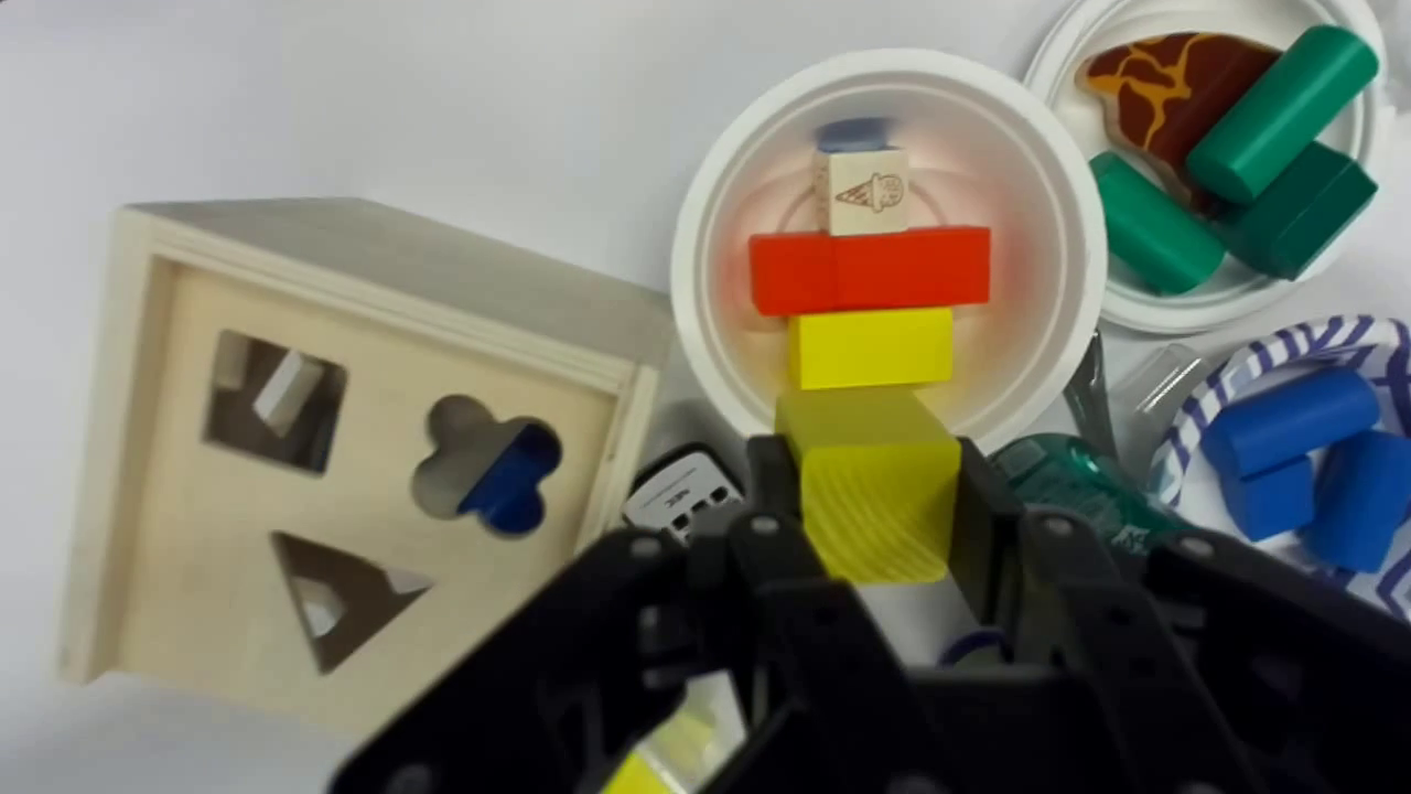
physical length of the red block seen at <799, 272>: 3.5 inches.
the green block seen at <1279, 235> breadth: 1.2 inches.
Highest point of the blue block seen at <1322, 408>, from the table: 1.2 inches.
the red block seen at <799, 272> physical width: 1.1 inches.
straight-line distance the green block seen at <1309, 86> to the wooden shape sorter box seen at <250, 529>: 15.2 inches.
